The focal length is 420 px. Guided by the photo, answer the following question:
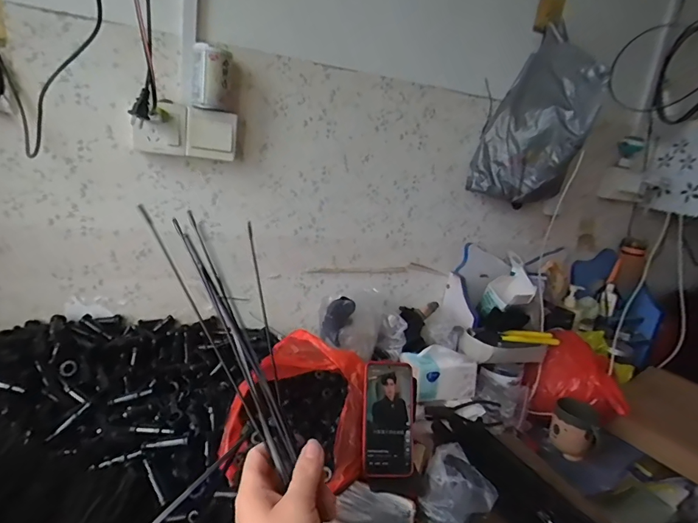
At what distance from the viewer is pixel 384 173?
93.7cm

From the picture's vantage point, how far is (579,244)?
125.7cm

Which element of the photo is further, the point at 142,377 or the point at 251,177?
the point at 251,177

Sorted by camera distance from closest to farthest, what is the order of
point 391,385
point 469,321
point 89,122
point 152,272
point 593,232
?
point 391,385, point 89,122, point 152,272, point 469,321, point 593,232

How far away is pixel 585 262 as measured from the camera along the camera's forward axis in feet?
4.055

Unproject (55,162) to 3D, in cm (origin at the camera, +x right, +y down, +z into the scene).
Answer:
(-50.9, -17.1, 72.0)

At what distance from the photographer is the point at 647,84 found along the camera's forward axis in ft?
3.362

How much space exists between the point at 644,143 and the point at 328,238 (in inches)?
36.67

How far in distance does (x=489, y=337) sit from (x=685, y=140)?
0.840 meters

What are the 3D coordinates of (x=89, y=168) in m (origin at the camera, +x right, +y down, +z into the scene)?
(-0.464, -0.166, 0.744)

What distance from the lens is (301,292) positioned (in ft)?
3.147

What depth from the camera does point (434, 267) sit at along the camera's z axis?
1.053 metres

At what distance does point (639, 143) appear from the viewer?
116.0 cm

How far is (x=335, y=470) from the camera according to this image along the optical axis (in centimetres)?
58.3

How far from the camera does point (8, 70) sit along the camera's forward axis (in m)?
0.662

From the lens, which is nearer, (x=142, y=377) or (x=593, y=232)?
(x=142, y=377)

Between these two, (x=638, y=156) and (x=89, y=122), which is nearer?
(x=89, y=122)

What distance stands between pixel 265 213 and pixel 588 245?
3.219ft

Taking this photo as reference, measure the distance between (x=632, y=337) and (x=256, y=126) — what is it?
1.253m

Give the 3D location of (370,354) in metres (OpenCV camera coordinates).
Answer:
(0.049, 0.206, 0.925)

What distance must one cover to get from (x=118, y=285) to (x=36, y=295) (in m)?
0.137

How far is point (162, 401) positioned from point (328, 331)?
354 mm

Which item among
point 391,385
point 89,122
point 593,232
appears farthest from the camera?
point 593,232
